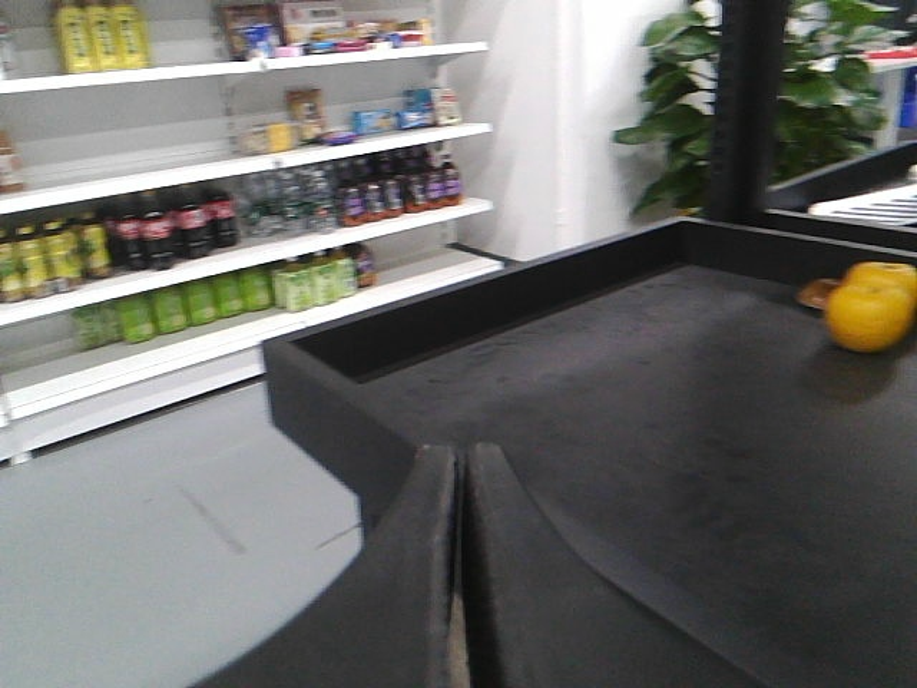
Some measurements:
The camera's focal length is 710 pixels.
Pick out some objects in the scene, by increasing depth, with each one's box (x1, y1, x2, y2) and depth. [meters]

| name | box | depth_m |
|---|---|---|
| orange fruit | [824, 282, 914, 353] | 0.777 |
| orange fruit | [842, 261, 917, 304] | 0.841 |
| yellow juice bottle | [53, 0, 97, 73] | 2.047 |
| yellow juice bottle | [85, 0, 122, 70] | 2.064 |
| yellow juice bottle | [110, 0, 150, 69] | 2.110 |
| white shelf | [4, 249, 501, 421] | 2.180 |
| dark soda bottle | [138, 191, 175, 269] | 2.272 |
| dark soda bottle | [112, 196, 148, 271] | 2.282 |
| white shelf | [0, 123, 491, 215] | 2.323 |
| dark soda bottle | [169, 185, 212, 259] | 2.372 |
| green drink bottle | [116, 294, 156, 344] | 2.418 |
| dark soda bottle | [203, 188, 239, 248] | 2.467 |
| white shelf | [0, 199, 493, 327] | 2.482 |
| green drink bottle | [182, 280, 218, 325] | 2.523 |
| clear water bottle | [304, 168, 337, 234] | 2.602 |
| clear water bottle | [277, 171, 307, 234] | 2.639 |

